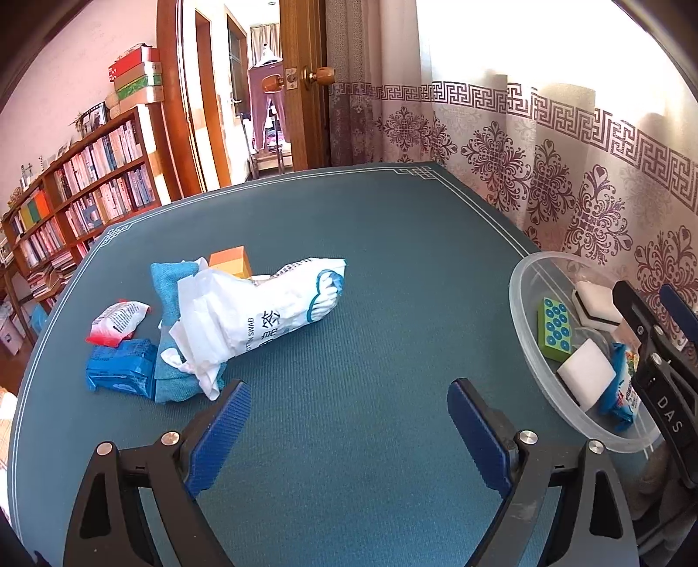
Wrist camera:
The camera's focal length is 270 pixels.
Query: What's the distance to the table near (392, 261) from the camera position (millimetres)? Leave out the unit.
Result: 276
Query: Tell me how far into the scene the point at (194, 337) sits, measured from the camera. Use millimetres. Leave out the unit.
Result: 133
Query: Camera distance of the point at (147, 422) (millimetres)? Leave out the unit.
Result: 154
